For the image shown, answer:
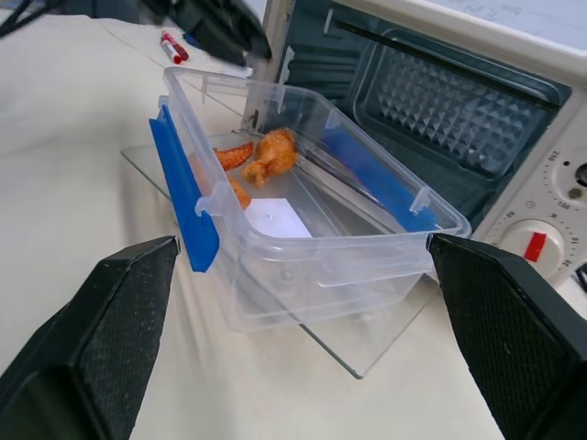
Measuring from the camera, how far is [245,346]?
208 millimetres

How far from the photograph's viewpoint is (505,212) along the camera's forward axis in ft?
0.839

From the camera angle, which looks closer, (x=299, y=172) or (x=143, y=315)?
(x=143, y=315)

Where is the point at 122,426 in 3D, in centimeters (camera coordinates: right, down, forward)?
(-3.0, 3.8, 6.5)

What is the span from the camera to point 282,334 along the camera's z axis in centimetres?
22.0

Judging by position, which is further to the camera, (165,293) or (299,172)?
(299,172)

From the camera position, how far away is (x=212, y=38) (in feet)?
0.825

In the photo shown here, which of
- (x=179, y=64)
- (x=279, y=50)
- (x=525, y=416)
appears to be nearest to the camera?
(x=525, y=416)

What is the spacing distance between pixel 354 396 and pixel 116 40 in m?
0.716

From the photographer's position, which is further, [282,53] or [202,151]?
[282,53]

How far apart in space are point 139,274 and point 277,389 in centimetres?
14.3

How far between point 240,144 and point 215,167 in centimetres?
18.2

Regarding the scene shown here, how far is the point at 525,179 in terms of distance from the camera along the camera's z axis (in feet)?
0.794

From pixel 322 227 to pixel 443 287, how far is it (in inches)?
8.60

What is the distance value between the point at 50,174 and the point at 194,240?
18.3 centimetres

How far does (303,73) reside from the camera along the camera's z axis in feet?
1.293

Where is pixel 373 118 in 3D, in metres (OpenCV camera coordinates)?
(0.094, -0.110, 0.395)

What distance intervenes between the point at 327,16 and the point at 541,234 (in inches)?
11.51

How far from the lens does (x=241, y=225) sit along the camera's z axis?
15.9 centimetres

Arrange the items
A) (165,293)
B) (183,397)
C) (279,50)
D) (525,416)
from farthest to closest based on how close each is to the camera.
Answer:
1. (279,50)
2. (183,397)
3. (165,293)
4. (525,416)

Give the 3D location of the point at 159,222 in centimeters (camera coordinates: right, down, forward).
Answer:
(-9.8, 0.3, 27.6)

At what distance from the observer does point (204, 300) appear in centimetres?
22.8

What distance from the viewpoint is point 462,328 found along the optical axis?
0.267 ft
